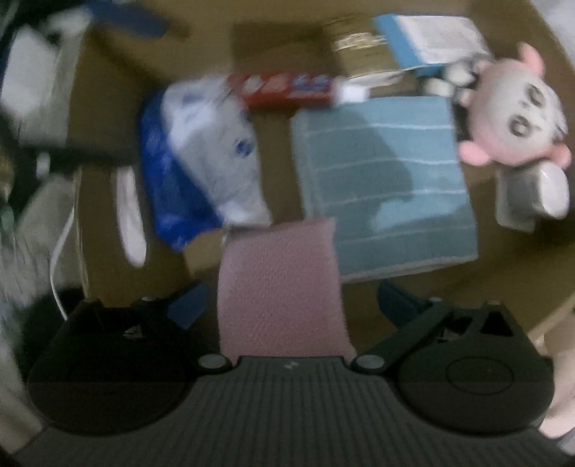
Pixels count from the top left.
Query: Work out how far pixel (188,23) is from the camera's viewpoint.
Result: Roughly 175 millimeters.
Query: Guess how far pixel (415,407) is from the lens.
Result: 39 millimeters from the camera.
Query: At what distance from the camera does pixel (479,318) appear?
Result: Looks like 70 millimeters.
